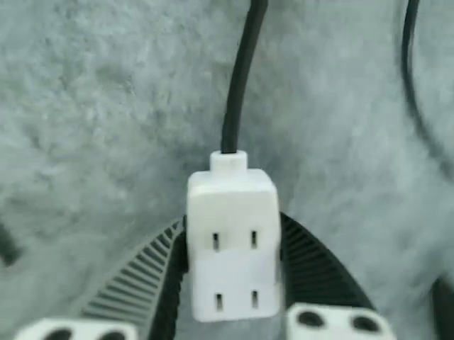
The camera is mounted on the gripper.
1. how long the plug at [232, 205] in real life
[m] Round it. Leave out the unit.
0.06
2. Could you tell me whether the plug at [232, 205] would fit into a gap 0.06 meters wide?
yes
